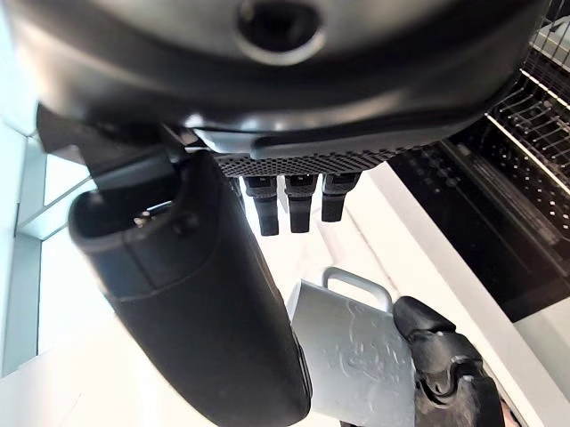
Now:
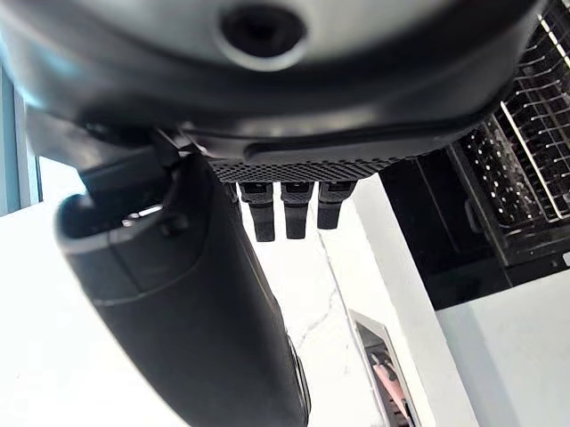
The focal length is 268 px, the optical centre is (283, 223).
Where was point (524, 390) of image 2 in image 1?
out of view
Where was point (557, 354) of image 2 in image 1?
out of view
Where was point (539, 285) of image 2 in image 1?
out of view
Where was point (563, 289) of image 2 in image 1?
out of view
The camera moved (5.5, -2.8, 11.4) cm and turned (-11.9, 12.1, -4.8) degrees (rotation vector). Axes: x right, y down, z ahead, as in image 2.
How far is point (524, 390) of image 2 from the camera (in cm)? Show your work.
In image 1: out of view, so can't triangulate
Estimated depth ≈ 28.3 cm
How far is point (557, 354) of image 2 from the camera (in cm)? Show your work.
In image 1: out of view, so can't triangulate
Estimated depth ≈ 29.7 cm
